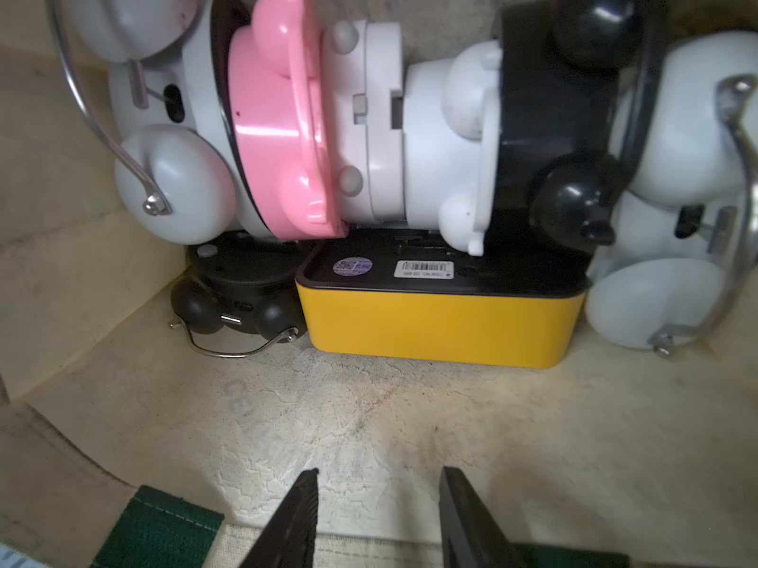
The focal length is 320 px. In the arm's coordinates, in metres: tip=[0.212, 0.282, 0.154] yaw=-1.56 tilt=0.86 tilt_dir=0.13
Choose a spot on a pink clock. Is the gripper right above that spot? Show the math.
Pink clock: at (275, 134)
Where the gripper would land: (398, 465)
Error right in the image: about -0.037 m
Error up in the image: about 0.102 m
Image right, in the arm's axes = (cos(yaw), sin(yaw)) = (cos(-1.56), sin(-1.56)) = (0.011, -1.000)
Image up, in the arm's axes = (-sin(yaw), cos(yaw)) = (1.000, 0.011)
Move = error right * image right + error up * image up = -0.037 * (0.011, -1.000) + 0.102 * (1.000, 0.011) = (0.102, 0.038) m
Goal = tip + move = (0.212, 0.282) + (0.102, 0.038) = (0.314, 0.320) m
Length of the move = sqrt(0.102^2 + 0.038^2) = 0.109 m
Lined up (within 0.02 m)? 0.109 >= 0.02, so no
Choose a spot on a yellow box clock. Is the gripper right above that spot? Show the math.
Yellow box clock: at (437, 319)
Where the gripper would land: (398, 465)
Error right in the image: about 0.019 m
Error up in the image: about 0.056 m
Image right, in the arm's axes = (cos(yaw), sin(yaw)) = (cos(-1.56), sin(-1.56)) = (0.011, -1.000)
Image up, in the arm's axes = (-sin(yaw), cos(yaw)) = (1.000, 0.011)
Move = error right * image right + error up * image up = 0.019 * (0.011, -1.000) + 0.056 * (1.000, 0.011) = (0.056, -0.018) m
Goal = tip + move = (0.212, 0.282) + (0.056, -0.018) = (0.268, 0.264) m
Length of the move = sqrt(0.056^2 + (-0.018)^2) = 0.059 m
Lined up (within 0.02 m)? 0.059 >= 0.02, so no
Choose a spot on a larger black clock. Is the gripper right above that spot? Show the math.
Larger black clock: at (554, 122)
Where the gripper would land: (398, 465)
Error right in the image: about 0.053 m
Error up in the image: about 0.090 m
Image right, in the arm's axes = (cos(yaw), sin(yaw)) = (cos(-1.56), sin(-1.56)) = (0.011, -1.000)
Image up, in the arm's axes = (-sin(yaw), cos(yaw)) = (1.000, 0.011)
Move = error right * image right + error up * image up = 0.053 * (0.011, -1.000) + 0.090 * (1.000, 0.011) = (0.091, -0.052) m
Goal = tip + move = (0.212, 0.282) + (0.091, -0.052) = (0.303, 0.230) m
Length of the move = sqrt(0.091^2 + (-0.052)^2) = 0.105 m
Lined up (within 0.02 m)? 0.105 >= 0.02, so no
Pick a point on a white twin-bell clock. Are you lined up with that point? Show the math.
White twin-bell clock: at (687, 195)
Where the gripper would land: (398, 465)
Error right in the image: about 0.089 m
Error up in the image: about 0.071 m
Image right, in the arm's axes = (cos(yaw), sin(yaw)) = (cos(-1.56), sin(-1.56)) = (0.011, -1.000)
Image up, in the arm's axes = (-sin(yaw), cos(yaw)) = (1.000, 0.011)
Move = error right * image right + error up * image up = 0.089 * (0.011, -1.000) + 0.071 * (1.000, 0.011) = (0.072, -0.088) m
Goal = tip + move = (0.212, 0.282) + (0.072, -0.088) = (0.284, 0.194) m
Length of the move = sqrt(0.072^2 + (-0.088)^2) = 0.114 m
Lined up (within 0.02 m)? 0.114 >= 0.02, so no
